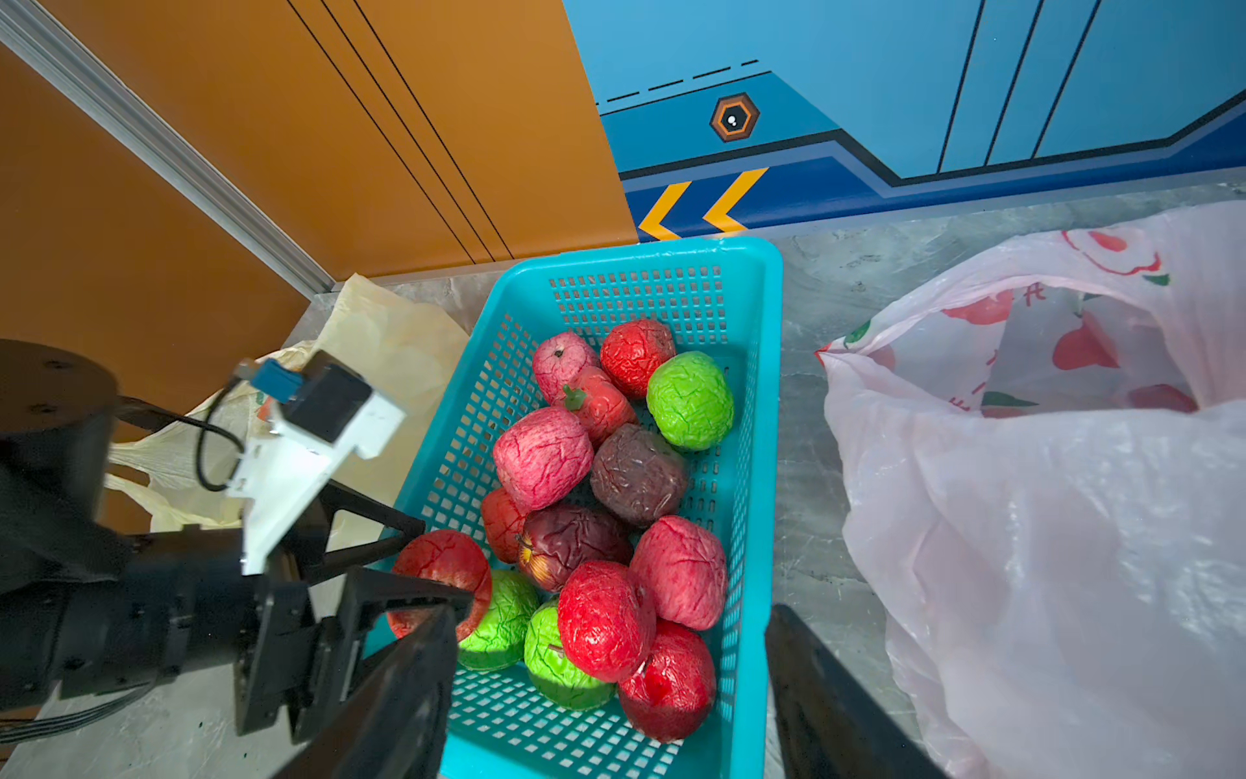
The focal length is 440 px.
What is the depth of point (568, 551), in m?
0.312
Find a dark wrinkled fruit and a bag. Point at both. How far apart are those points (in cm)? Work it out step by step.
Dark wrinkled fruit: pixel (638, 466), depth ≈ 32.6 cm
Bag: pixel (993, 463), depth ≈ 15.6 cm
Offset in the image plane ≈ 12.1 cm
Depth offset = 32.6 − 15.6 = 17.0 cm
Total distance = √(offset in the image plane² + depth offset²) = √(12.1² + 17.0²) = 20.9 cm
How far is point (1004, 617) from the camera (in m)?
0.162
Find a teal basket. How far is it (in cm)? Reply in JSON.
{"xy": [703, 285], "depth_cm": 38.8}
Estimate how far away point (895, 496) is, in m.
0.188
